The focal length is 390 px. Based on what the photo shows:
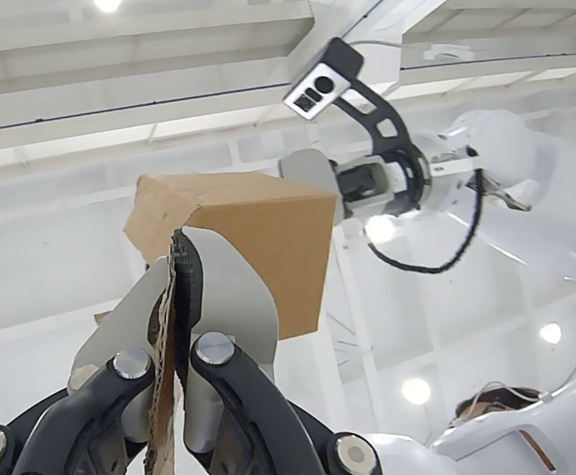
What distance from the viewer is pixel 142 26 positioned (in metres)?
2.80

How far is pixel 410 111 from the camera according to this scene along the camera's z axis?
13.775 ft

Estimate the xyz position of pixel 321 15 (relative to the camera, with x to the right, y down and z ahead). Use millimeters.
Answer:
(295, -1999, 3636)

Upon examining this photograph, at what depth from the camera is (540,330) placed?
4.38 metres

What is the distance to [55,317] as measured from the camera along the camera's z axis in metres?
2.78

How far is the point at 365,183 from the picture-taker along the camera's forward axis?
0.35m

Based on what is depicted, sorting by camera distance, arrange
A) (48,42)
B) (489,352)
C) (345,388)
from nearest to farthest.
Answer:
(48,42)
(345,388)
(489,352)

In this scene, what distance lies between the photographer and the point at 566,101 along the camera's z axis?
4.45 metres

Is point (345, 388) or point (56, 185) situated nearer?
point (56, 185)

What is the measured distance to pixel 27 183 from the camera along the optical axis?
274.0 cm

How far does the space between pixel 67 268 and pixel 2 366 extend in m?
0.94

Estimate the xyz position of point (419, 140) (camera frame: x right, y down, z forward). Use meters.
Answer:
(0.117, -0.088, 0.386)

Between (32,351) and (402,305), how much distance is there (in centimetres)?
335.5

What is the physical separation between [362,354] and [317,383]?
48.7 centimetres

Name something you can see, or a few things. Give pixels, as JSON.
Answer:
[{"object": "carton", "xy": [256, 241]}]

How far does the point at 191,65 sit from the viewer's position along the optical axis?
11.067ft

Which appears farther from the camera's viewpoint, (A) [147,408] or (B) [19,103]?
(B) [19,103]

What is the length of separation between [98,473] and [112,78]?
358.6 centimetres
